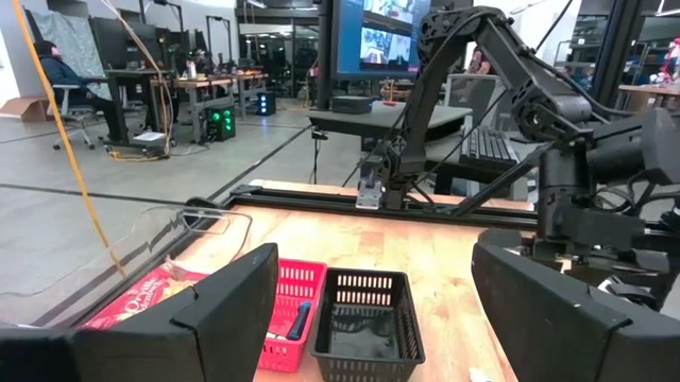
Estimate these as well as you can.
To tow the red food packet at (168, 279) closer to the centre of the photo, which side of it should the rope be tied to, right or left?
=> right
Which way should the gripper move sideways to bump into the red food packet at (168, 279), left or right, from the camera's view?
=> left
